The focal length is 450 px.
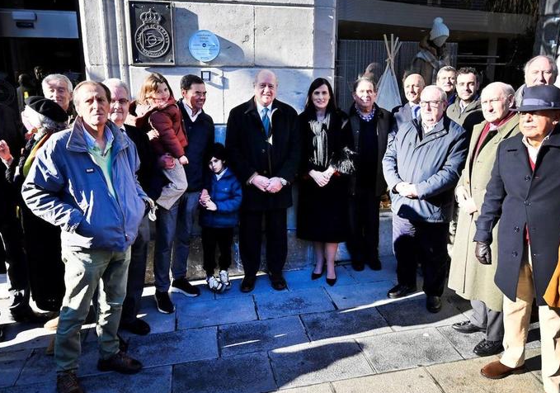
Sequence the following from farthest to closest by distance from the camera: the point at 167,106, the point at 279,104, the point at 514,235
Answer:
the point at 279,104 → the point at 167,106 → the point at 514,235

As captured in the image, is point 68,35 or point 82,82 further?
point 68,35

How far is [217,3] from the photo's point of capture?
4.58 metres

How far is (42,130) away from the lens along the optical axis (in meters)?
3.14

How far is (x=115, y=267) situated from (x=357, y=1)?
616 cm

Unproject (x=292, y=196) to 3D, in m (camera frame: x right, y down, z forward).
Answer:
(0.14, 0.00, 4.90)

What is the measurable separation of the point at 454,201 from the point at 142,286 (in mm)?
2967

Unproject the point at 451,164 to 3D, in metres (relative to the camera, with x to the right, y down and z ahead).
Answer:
(1.49, -0.28, 3.87)

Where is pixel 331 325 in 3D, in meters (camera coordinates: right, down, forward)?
(0.45, 1.13, 3.89)

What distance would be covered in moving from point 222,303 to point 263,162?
56.6 inches

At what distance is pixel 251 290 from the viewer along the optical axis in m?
4.59

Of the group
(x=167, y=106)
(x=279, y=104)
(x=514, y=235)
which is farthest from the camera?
(x=279, y=104)

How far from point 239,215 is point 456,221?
2.19 m

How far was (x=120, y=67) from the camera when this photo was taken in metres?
4.55

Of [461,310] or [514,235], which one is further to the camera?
[461,310]

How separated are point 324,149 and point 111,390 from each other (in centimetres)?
279

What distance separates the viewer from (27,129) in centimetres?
380

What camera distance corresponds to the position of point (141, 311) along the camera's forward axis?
4176 mm

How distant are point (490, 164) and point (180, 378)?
2.75 metres

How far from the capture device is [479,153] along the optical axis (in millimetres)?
3449

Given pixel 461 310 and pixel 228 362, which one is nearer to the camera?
pixel 228 362

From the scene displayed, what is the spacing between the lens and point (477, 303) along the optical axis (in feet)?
12.3

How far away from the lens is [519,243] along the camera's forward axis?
2897mm
